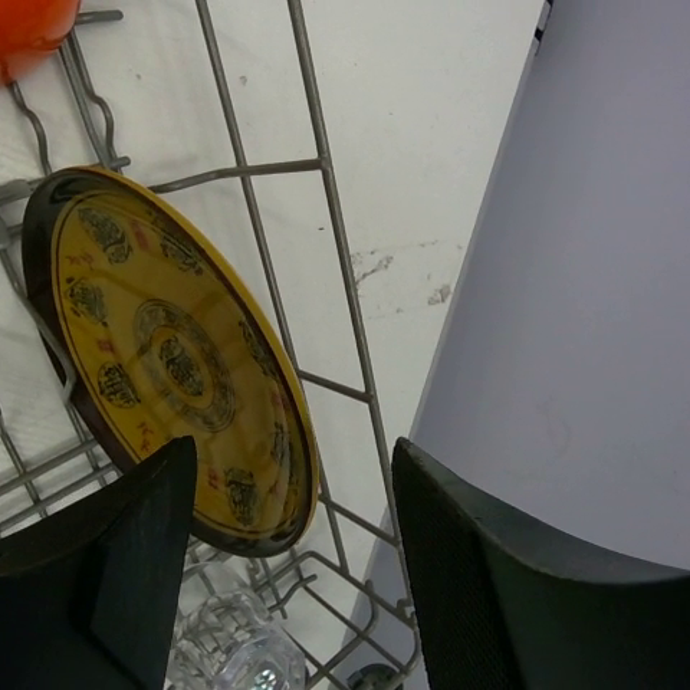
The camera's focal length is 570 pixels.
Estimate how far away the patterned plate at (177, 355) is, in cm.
18.8
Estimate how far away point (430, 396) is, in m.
0.461
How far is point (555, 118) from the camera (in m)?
0.437
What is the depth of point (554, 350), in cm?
40.0
